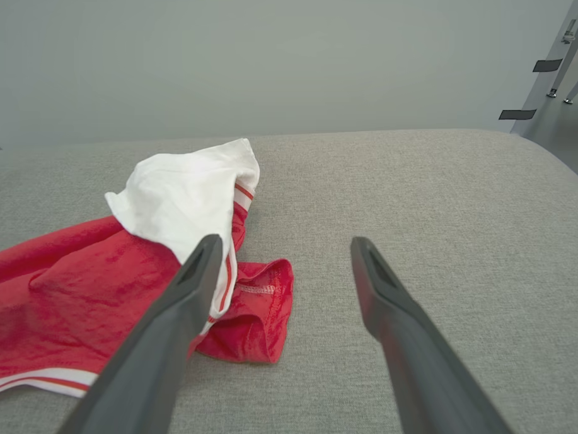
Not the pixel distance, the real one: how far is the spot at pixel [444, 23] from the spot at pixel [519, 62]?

16.2 centimeters

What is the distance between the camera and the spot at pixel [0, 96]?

59.9 centimeters

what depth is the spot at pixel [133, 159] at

37.7 centimeters

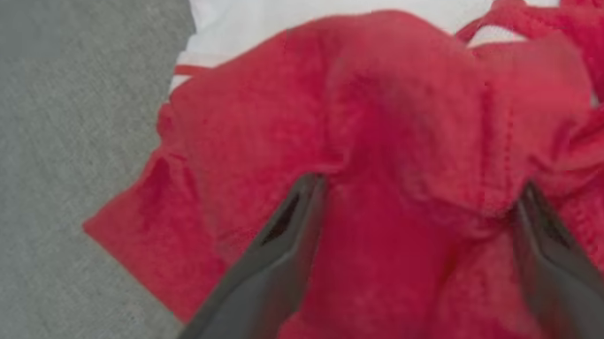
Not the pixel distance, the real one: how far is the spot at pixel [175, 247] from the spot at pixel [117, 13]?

9.3 centimeters

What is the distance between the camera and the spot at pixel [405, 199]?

9.9 centimeters

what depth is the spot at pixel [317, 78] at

10.7 centimeters

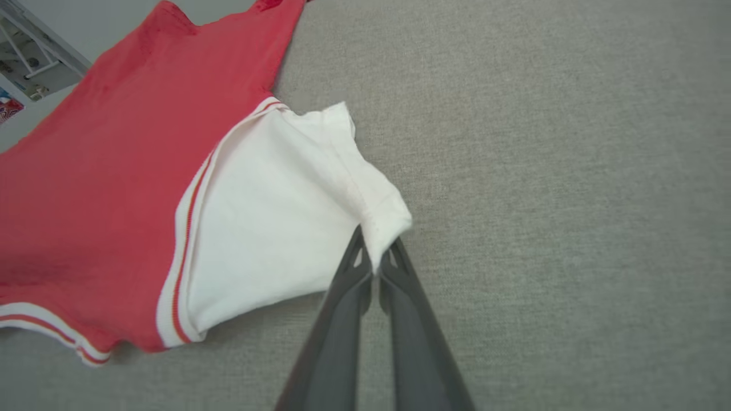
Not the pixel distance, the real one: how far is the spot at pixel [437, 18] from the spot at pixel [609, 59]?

12.3 centimeters

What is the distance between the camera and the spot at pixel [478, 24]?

20.5 centimeters

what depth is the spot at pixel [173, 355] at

15.1 centimeters

